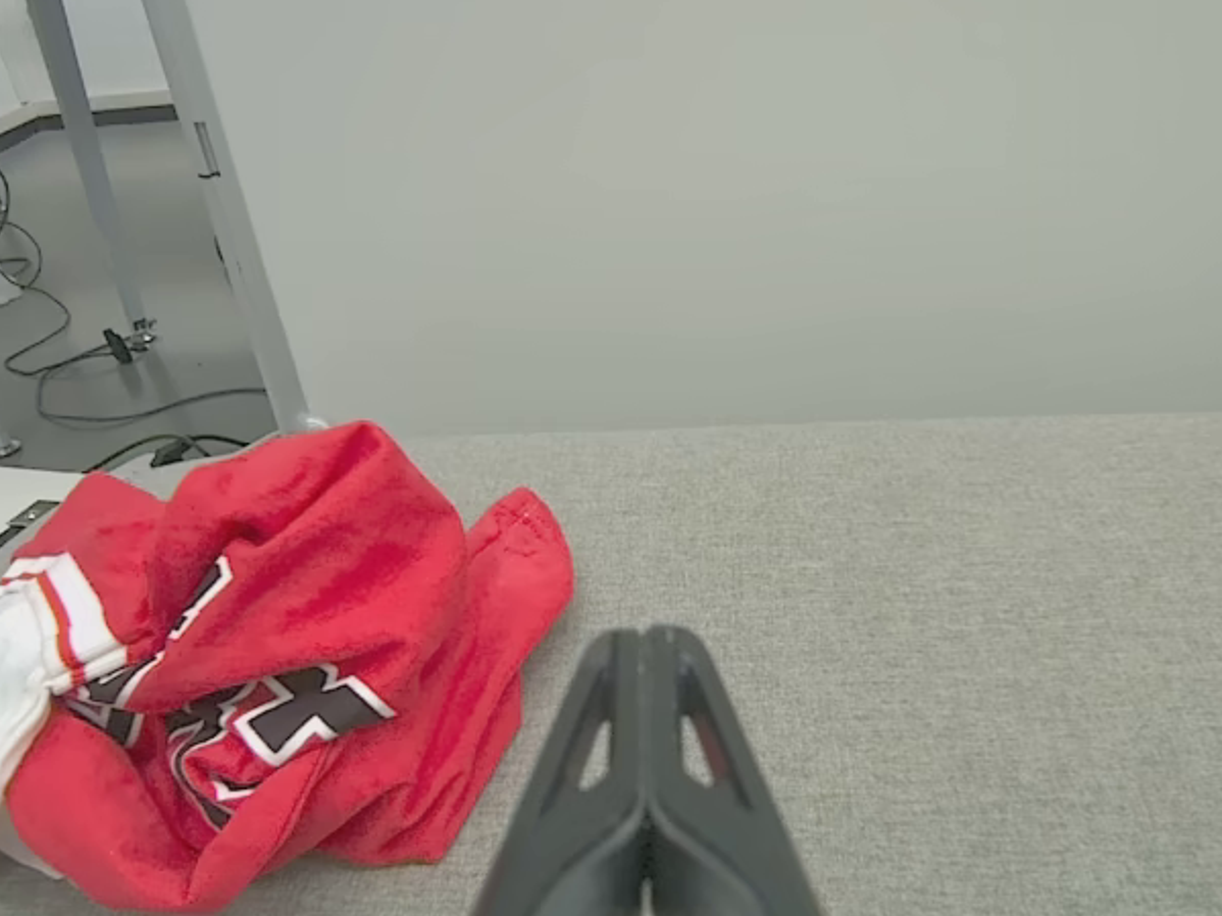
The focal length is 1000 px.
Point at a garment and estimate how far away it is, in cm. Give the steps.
Pixel: (329, 623)
Opposite edges: (241, 455), (325, 850)
Size in pixels = √((325 − 241)² + (850 − 455)²) = 404 px
Physical size ≈ 10.4 cm
Depth = focal length × physical size / size in pixels = 1000 × 10.4 / 404 = 25.7 cm
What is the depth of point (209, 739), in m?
0.258
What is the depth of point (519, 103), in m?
0.591
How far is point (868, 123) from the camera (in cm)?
57.0
